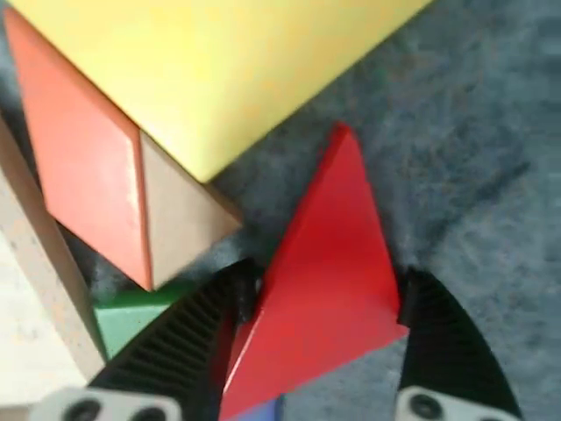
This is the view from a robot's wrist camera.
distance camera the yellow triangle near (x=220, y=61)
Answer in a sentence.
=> I'd estimate 3.3 inches.
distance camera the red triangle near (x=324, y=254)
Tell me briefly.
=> Maybe 4.1 inches.
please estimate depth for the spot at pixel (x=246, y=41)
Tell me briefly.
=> Roughly 3.2 inches.
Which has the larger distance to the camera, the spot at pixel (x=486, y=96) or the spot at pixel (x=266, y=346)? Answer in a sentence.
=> The spot at pixel (x=266, y=346) sits farther back.
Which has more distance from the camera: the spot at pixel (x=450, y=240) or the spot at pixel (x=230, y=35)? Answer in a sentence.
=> I'd go with the spot at pixel (x=450, y=240).
